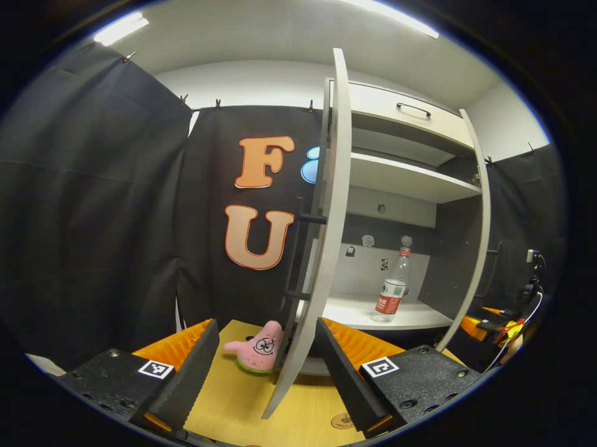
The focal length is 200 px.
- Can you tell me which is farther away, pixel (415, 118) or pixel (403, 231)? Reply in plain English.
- Pixel (403, 231) is deeper.
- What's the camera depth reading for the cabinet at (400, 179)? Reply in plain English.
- Somewhere near 53.8 cm.
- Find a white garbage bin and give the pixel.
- This image doesn't seem to have a white garbage bin in it.
